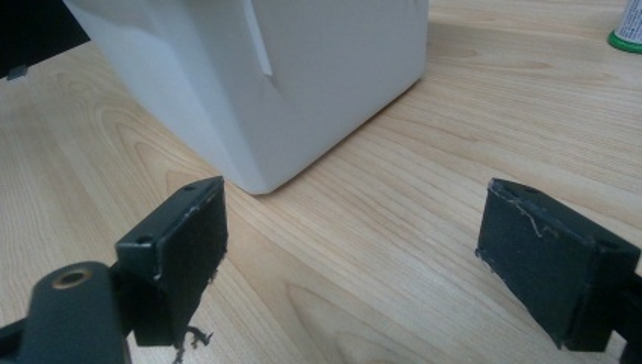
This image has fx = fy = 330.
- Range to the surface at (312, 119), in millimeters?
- Maybe 175 millimeters.
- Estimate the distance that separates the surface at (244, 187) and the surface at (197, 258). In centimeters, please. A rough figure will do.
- They're about 10 centimeters apart.
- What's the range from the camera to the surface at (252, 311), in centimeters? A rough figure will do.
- Roughly 14 centimeters from the viewpoint.
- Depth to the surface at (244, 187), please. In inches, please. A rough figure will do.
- It's 7 inches away.
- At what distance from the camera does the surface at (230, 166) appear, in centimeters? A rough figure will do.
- Somewhere near 17 centimeters.
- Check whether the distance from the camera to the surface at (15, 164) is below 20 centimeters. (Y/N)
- N
